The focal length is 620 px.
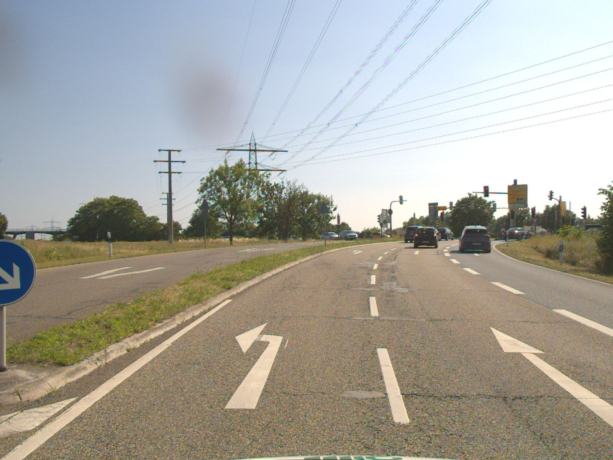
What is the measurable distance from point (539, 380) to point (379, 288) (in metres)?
9.20

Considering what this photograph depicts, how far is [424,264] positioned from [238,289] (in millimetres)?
12025

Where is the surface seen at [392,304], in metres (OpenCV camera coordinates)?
(1.73, 1.43, 12.46)

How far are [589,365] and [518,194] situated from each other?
240 feet

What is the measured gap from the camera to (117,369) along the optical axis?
6.65m

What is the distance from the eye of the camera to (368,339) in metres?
8.53

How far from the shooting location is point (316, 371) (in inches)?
267

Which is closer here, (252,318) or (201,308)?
(252,318)

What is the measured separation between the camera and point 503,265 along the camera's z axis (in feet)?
80.2

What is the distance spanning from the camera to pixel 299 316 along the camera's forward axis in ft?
35.1

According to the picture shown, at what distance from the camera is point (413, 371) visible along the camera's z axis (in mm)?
6627

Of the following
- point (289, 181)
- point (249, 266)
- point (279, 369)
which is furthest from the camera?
point (289, 181)

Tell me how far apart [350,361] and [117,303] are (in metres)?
6.72

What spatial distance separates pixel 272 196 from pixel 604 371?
5900cm

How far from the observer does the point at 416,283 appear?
1705 centimetres

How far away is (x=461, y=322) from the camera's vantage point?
10.1 meters

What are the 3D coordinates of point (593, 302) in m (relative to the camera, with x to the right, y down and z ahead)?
(5.99, 1.45, 12.81)

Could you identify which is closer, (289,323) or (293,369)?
(293,369)

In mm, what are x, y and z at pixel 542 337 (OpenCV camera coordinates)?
(3355, 1465, 8742)

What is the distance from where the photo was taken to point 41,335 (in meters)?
8.69

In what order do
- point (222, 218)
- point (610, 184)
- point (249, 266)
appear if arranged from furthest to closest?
point (222, 218) > point (610, 184) > point (249, 266)

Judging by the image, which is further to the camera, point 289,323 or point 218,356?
point 289,323

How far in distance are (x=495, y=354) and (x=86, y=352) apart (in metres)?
4.77
